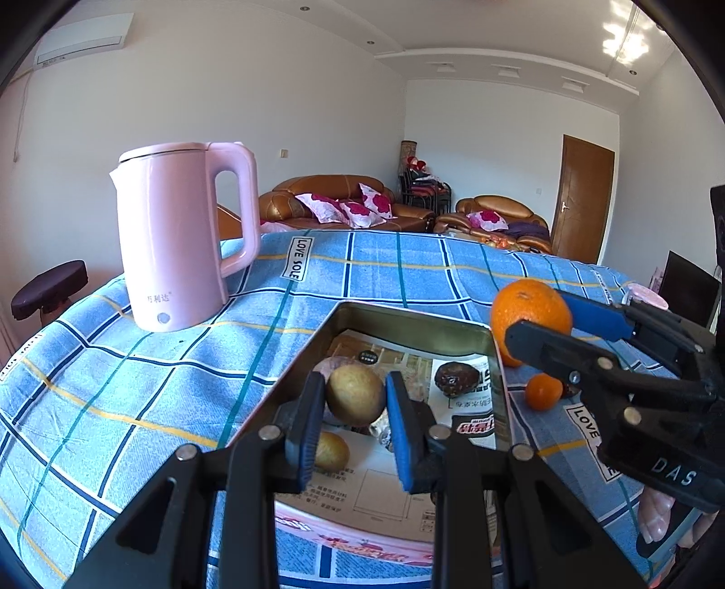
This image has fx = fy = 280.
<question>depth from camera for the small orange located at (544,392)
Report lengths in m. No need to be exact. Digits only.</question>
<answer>0.19</answer>
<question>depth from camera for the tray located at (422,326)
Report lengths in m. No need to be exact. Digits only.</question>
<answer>0.26</answer>
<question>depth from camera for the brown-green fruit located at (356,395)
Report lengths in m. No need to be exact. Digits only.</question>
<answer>0.11</answer>
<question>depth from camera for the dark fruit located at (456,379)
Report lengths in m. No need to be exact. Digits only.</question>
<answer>0.20</answer>
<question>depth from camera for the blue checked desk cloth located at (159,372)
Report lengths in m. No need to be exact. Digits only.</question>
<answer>0.21</answer>
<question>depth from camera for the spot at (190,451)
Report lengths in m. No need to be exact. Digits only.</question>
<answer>0.06</answer>
